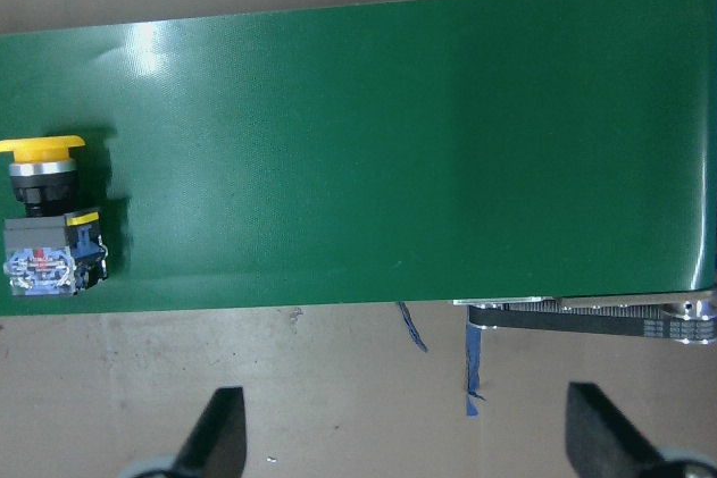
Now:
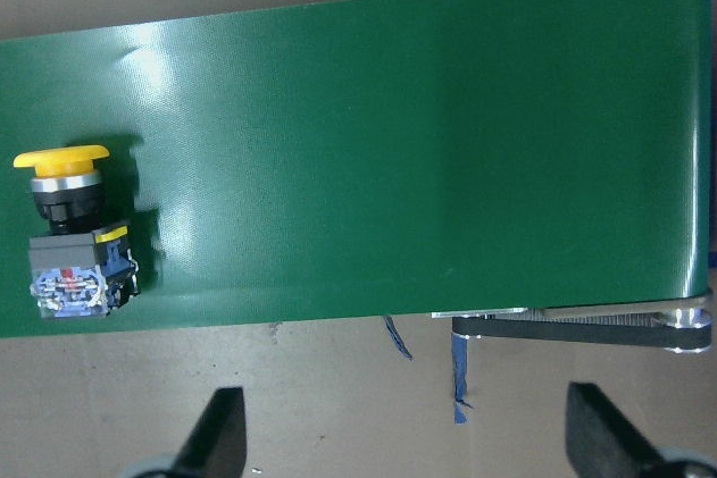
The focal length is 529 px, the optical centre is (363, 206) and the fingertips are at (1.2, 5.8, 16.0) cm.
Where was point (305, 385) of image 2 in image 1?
[322, 375]
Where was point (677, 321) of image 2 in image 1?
[686, 314]
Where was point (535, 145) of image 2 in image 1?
[546, 146]
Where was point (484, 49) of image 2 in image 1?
[503, 54]
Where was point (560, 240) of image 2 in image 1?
[571, 233]
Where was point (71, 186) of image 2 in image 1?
[46, 172]
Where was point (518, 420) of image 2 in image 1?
[529, 414]
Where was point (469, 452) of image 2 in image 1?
[480, 445]
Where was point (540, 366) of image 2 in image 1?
[551, 360]
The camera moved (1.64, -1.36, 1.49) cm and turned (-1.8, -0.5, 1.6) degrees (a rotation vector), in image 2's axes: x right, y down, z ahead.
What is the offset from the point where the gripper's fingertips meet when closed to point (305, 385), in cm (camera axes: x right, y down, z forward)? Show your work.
In image 1: (322, 375)
Lens distortion: small
With the camera's turn undone = (322, 375) rotated by (1.8, 0.5, -1.6) degrees = (331, 358)
Parallax in y = 358 - 385 = -27 px
Pixels from centre = 358 - 206 = 152 px
Depth = (focal length * move down - pixels from centre * move ahead) / parallax = (529 * (-1.36) - 152 * 1.49) / (-27) = (-719.44 - 226.48) / (-27) = -945.92 / (-27) = 35.0 cm
Right of the camera = (x - centre x) * depth / focal length = (305 - 363) * 35.0 / 529 = -3.8 cm
Down from the camera = (y - centre y) * depth / focal length = (385 - 206) * 35.0 / 529 = 11.8 cm
From the fingertips = (right, down, depth) - fingertips = (-3.8, 11.8, 35.0) - (1.2, 5.8, 16.0) = (-5.0, 6.0, 19.0) cm
Between the fingers? no
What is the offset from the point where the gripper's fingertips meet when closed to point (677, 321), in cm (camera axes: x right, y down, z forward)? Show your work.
In image 1: (686, 314)
Lens distortion: small
With the camera's turn undone = (686, 314) rotated by (1.8, 0.5, -1.6) degrees = (693, 288)
Parallax in y = 288 - 321 = -33 px
Pixels from centre = 288 - 206 = 82 px
Depth = (focal length * move down - pixels from centre * move ahead) / parallax = (529 * (-1.36) - 82 * 1.49) / (-33) = (-719.44 - 122.18) / (-33) = -841.62 / (-33) = 25.5 cm
Right of the camera = (x - centre x) * depth / focal length = (677 - 363) * 25.5 / 529 = 15.1 cm
Down from the camera = (y - centre y) * depth / focal length = (321 - 206) * 25.5 / 529 = 5.5 cm
From the fingertips = (right, down, depth) - fingertips = (15.1, 5.5, 25.5) - (1.2, 5.8, 16.0) = (13.9, -0.3, 9.5) cm
Between the fingers? no
